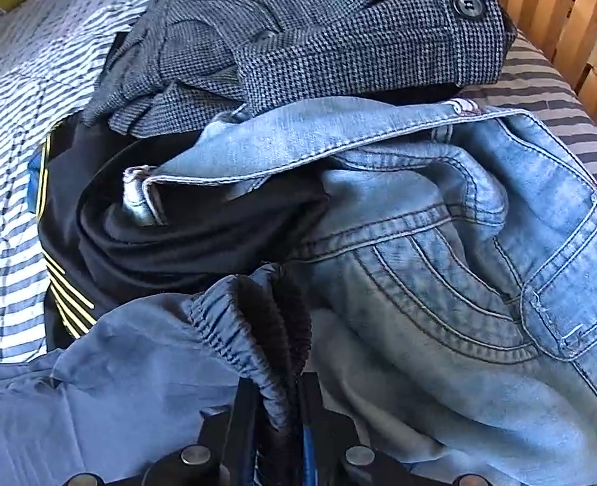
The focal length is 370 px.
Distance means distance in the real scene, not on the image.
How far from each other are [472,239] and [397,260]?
52 mm

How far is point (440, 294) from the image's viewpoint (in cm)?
14.5

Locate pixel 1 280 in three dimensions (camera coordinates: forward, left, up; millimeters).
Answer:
(280, 293, -27)

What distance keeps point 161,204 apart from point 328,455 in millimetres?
99

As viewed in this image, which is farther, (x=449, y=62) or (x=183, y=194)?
(x=449, y=62)

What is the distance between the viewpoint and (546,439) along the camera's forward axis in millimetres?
118

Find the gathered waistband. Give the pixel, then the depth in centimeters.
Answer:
[269, 328], 11.1 centimeters

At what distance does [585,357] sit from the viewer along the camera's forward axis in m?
0.140

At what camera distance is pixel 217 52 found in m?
0.231

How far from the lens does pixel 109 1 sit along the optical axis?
542 mm

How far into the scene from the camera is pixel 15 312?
262mm

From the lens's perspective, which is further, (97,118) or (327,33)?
(97,118)

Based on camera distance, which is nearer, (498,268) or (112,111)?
(498,268)

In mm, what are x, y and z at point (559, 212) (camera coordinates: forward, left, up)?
(155, -133, 20)

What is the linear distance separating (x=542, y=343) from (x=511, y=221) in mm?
65

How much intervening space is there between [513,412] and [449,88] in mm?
169

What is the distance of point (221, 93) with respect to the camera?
215 mm

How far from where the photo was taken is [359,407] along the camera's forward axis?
151mm
